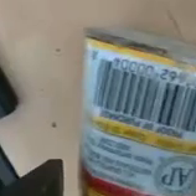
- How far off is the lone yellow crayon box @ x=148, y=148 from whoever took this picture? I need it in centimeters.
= 9.1
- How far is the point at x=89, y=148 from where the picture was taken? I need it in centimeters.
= 9.8
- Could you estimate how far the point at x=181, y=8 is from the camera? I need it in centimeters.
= 9.5
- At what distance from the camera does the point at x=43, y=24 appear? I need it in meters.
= 0.112
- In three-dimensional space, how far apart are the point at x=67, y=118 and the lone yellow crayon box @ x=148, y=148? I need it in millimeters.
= 39
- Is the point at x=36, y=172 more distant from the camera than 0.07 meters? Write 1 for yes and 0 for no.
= 1
